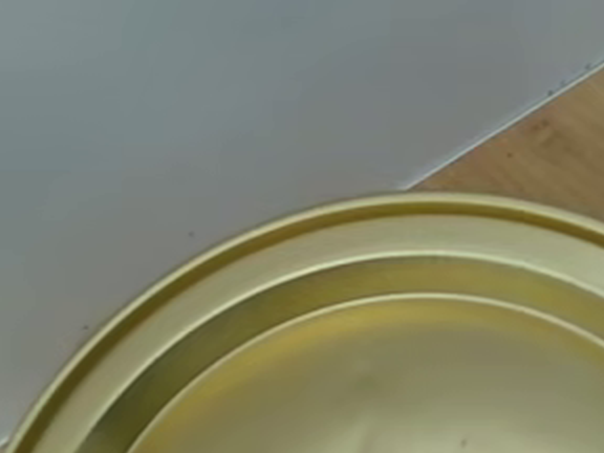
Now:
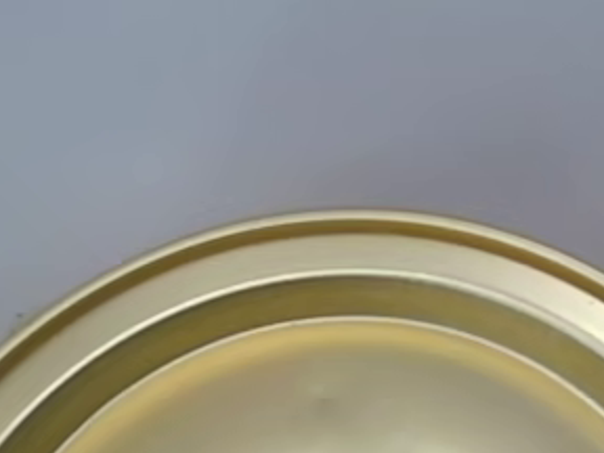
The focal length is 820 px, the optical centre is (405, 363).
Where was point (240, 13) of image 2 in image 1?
out of view
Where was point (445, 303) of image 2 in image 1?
moved
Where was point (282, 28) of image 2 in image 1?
out of view
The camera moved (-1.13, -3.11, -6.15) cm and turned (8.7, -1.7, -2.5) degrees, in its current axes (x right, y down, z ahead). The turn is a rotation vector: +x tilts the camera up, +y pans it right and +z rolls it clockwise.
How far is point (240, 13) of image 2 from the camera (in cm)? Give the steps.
In image 1: out of view, so can't triangulate
Estimated depth: about 44.3 cm
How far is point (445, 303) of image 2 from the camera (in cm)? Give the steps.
In image 1: it moved, so can't triangulate
Estimated depth: about 15.8 cm
